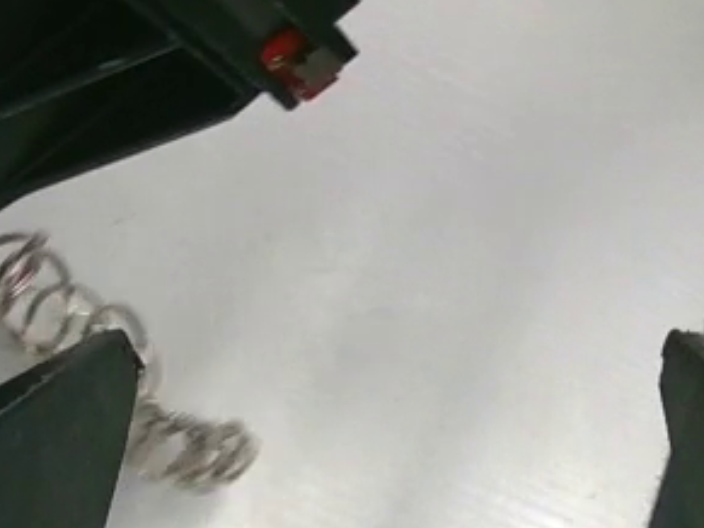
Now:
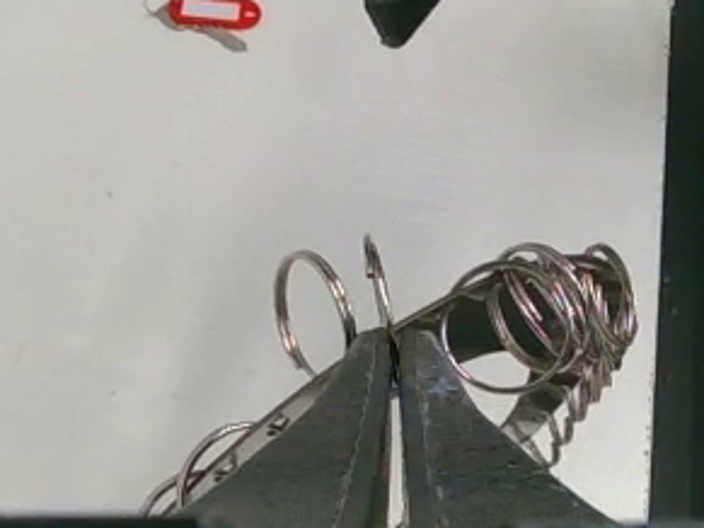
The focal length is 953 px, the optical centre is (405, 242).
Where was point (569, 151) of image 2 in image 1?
[667, 96]
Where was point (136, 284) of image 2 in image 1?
hidden
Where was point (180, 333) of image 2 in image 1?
[205, 176]
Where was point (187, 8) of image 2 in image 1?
out of view
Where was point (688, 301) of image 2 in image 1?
out of view
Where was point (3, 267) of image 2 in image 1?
hidden
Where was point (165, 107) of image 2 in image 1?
out of view
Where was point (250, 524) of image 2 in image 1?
on the gripper
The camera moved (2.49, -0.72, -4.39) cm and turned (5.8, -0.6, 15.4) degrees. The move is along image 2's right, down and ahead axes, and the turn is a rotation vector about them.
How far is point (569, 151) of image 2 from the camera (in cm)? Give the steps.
In image 1: (667, 96)
Lens distortion: small
Corrected for the turn = (667, 96) rotated by (-5.8, 0.6, -15.4) degrees = (639, 127)
Parallax in x = 639 - 569 = 70 px
Pixels from centre = 639 - 405 = 234 px
Depth = (focal length * move right - pixels from centre * move ahead) / parallax = (953 * 2.49 - 234 * (-4.39)) / 70 = (2372.97 - (-1027.26)) / 70 = 3400.23 / 70 = 48.6 cm
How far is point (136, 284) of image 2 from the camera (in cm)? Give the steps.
In image 1: hidden, so can't triangulate
Depth by eye: about 41.7 cm
